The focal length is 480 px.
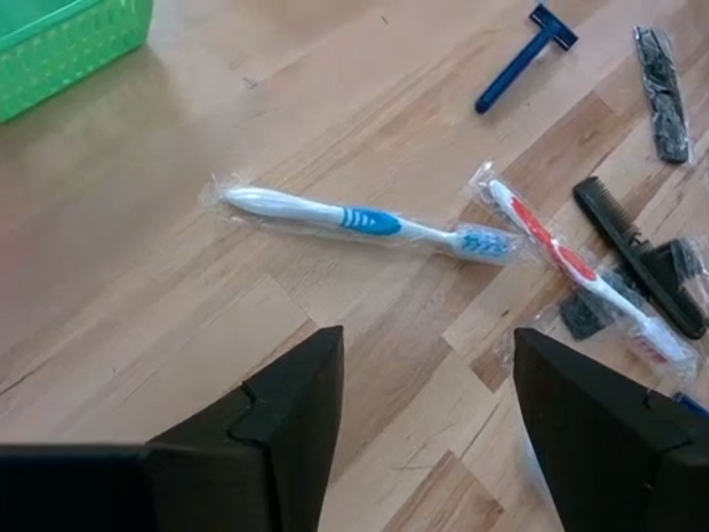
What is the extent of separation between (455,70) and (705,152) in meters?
0.219

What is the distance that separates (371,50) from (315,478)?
0.288 metres

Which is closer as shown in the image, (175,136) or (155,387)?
(155,387)

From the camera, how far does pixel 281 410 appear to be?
0.068 m

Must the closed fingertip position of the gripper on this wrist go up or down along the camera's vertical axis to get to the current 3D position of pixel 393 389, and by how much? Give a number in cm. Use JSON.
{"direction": "down", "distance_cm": 4.4}

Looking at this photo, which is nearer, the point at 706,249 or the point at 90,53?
the point at 90,53

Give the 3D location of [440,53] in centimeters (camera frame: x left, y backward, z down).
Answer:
(-5.9, -32.4, -14.5)

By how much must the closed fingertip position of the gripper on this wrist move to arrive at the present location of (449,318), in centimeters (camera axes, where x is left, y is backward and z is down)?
(-3.8, -16.1, 1.0)

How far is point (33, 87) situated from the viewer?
0.765 feet

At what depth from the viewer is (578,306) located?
28.8 centimetres

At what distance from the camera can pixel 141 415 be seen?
0.721 ft

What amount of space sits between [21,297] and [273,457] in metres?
0.213

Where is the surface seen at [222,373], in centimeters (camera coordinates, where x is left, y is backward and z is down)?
(6.3, -23.3, 5.1)

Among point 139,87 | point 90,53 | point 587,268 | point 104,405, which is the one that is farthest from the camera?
point 587,268

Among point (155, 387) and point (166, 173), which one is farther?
point (166, 173)

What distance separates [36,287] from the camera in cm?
22.5

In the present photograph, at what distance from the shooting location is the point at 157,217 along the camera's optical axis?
0.247m

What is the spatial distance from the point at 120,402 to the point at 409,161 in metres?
0.201

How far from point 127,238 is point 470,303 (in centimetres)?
18.5

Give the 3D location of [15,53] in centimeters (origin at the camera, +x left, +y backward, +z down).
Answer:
(14.0, -20.7, -8.8)

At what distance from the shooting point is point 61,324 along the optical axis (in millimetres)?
223

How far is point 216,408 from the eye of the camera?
0.069 metres

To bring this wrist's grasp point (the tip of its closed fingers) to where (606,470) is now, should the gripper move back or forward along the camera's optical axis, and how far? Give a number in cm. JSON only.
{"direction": "back", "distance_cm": 4.3}

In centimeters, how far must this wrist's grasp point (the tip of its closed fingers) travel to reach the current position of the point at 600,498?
4.8

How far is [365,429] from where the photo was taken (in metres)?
0.241

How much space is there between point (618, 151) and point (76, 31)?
340mm

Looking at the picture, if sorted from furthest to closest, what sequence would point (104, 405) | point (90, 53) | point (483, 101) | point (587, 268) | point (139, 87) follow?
point (483, 101) > point (587, 268) > point (139, 87) > point (90, 53) > point (104, 405)
